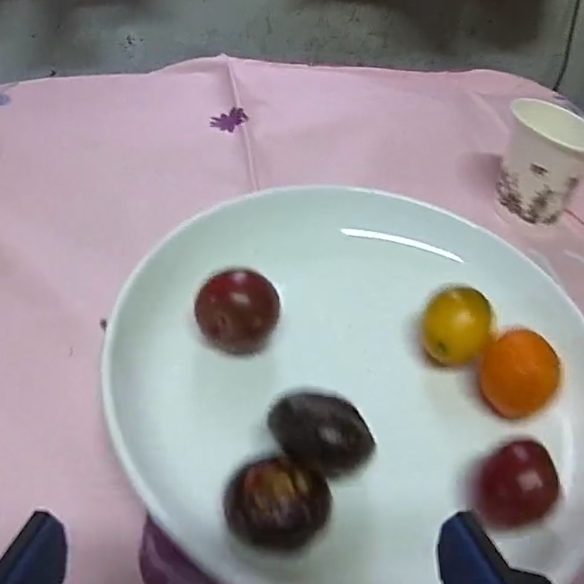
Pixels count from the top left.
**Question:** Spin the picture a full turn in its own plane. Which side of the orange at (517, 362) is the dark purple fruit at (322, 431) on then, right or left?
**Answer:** left

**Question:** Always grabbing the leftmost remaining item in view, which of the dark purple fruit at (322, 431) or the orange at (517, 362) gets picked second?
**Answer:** the orange

